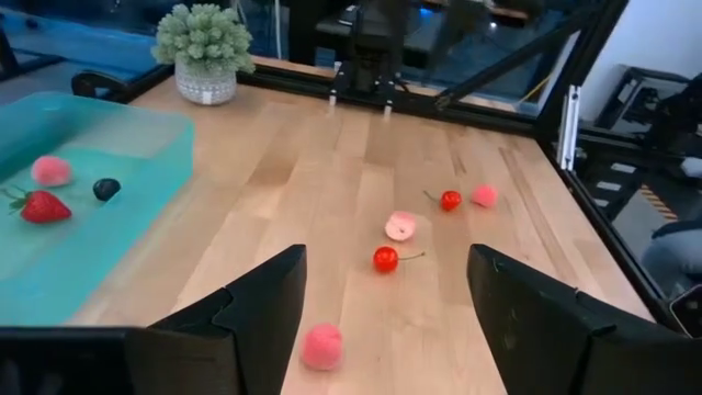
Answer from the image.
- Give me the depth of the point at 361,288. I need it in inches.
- About 13.5in.
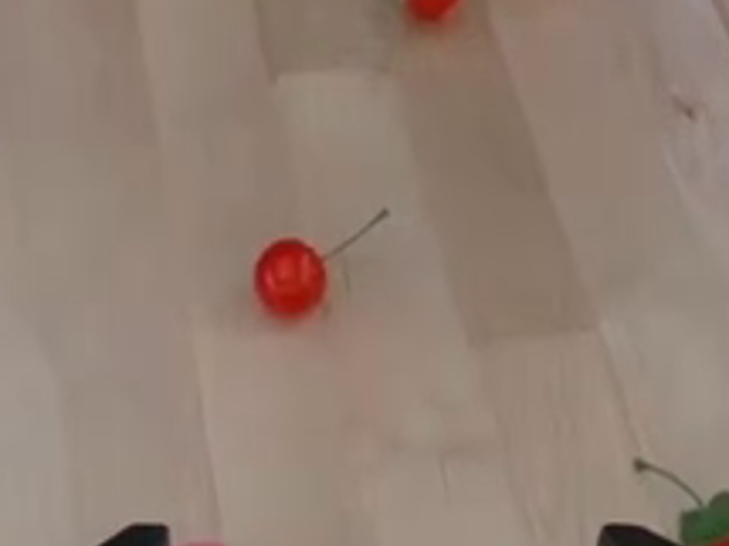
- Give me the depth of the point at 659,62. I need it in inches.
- About 18.2in.
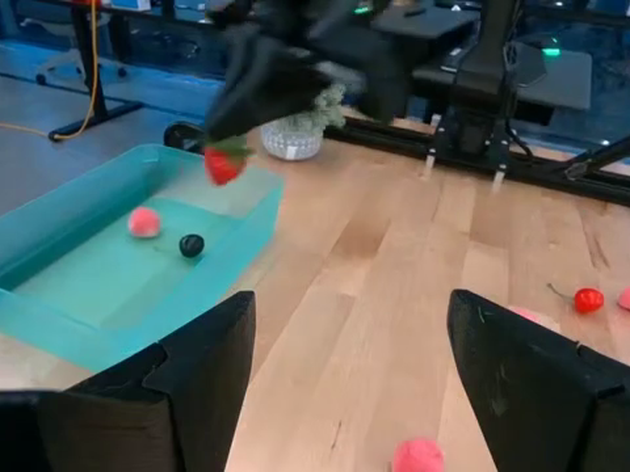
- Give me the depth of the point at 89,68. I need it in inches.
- About 112.1in.
